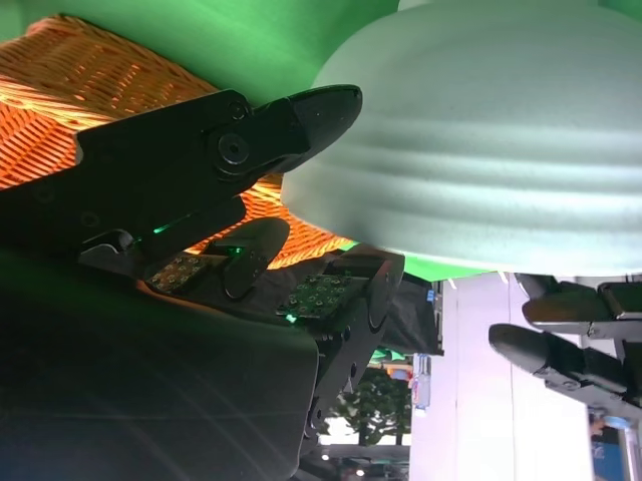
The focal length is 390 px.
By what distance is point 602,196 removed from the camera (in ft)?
0.379

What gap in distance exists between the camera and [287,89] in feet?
0.950

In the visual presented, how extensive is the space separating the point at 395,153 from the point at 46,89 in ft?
0.626

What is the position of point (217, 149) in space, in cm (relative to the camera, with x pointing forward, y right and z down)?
(7.6, -2.1, -1.8)

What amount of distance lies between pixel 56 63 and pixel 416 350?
101.7 cm

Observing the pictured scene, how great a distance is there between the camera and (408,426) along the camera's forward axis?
392.0cm

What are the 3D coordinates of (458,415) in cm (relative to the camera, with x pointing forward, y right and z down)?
(214.3, 73.6, 97.5)

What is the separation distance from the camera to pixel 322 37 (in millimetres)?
240

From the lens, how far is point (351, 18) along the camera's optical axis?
0.225 m

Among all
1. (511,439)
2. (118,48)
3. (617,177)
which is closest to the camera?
(617,177)

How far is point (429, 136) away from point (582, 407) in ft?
6.688

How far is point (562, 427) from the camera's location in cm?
171.3

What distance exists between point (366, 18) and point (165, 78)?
0.457 feet

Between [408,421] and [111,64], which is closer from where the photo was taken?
[111,64]

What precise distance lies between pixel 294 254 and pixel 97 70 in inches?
8.81

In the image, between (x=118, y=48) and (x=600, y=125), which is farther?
(x=118, y=48)

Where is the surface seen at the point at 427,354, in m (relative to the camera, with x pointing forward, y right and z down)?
(1.083, 0.283, 0.320)

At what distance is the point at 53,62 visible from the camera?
217mm

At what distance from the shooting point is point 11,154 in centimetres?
30.5

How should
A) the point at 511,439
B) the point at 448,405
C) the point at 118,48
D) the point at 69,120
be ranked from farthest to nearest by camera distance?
1. the point at 448,405
2. the point at 511,439
3. the point at 118,48
4. the point at 69,120

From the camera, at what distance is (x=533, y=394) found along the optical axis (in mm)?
1848
